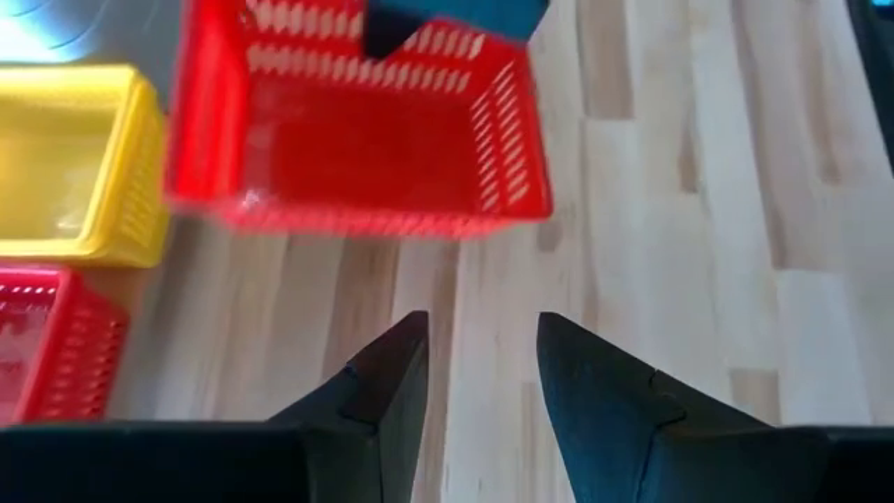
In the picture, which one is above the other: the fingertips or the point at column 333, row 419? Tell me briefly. In the picture, the fingertips are above the point at column 333, row 419.
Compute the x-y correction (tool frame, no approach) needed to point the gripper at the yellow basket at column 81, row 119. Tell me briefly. Slide 25.6 centimeters left and 3.9 centimeters up.
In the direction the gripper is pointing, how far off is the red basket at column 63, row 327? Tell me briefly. 10.3 centimeters along the approach axis.
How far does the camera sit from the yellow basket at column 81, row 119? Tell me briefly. Close to 29.7 centimeters.
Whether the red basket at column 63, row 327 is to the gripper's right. no
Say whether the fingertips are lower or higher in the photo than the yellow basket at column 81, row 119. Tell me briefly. The fingertips are lower in the photo.
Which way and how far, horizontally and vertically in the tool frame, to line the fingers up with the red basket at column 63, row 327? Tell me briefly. Shift 20.6 centimeters left and 5.6 centimeters down.
